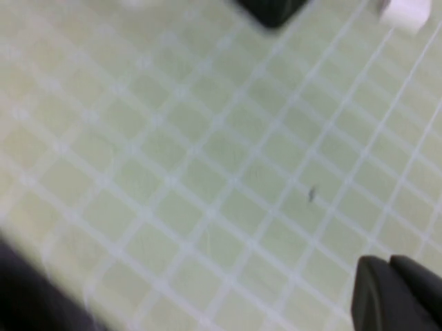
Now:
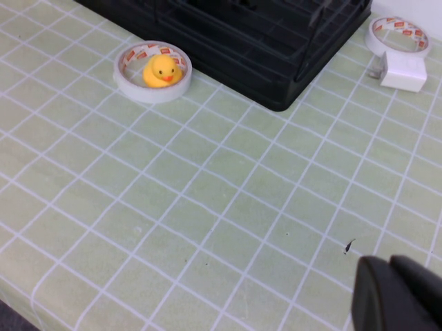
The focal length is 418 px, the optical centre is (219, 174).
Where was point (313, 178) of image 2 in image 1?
[292, 118]
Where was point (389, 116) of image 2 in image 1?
[379, 56]
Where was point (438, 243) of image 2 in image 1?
[396, 195]
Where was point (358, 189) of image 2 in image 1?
[333, 134]
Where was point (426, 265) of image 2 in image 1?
[380, 215]
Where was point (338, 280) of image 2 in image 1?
[297, 223]
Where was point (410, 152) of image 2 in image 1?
[392, 99]
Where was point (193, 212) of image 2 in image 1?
[165, 142]
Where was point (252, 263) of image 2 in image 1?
[219, 200]
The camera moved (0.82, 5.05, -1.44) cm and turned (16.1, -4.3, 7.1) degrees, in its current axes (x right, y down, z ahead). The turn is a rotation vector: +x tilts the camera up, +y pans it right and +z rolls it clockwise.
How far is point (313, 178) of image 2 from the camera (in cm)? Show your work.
Match in image 1: (292, 118)
Lens distortion: small
Without the rotation = (292, 118) rotated by (-16.1, 4.3, -7.1) degrees = (325, 225)
Disparity in y = 225 − 178 = 47 px
Pixels from centre = 225 − 174 = 51 px
Depth = (focal length × move down − pixels from centre × move ahead) ÷ disparity = (418 × 5.05 − 51 × (-1.44)) ÷ 47 = (2110.9 − (-73.44)) ÷ 47 = 2184.34 ÷ 47 = 46.5 cm
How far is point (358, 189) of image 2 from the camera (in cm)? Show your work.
Match in image 1: (333, 134)
Lens distortion: small
Without the rotation = (333, 134) rotated by (-16.1, 4.3, -7.1) degrees = (370, 236)
Disparity in y = 236 − 189 = 47 px
Pixels from centre = 236 − 174 = 62 px
Depth = (focal length × move down − pixels from centre × move ahead) ÷ disparity = (418 × 5.05 − 62 × (-1.44)) ÷ 47 = (2110.9 − (-89.28)) ÷ 47 = 2200.18 ÷ 47 = 46.8 cm
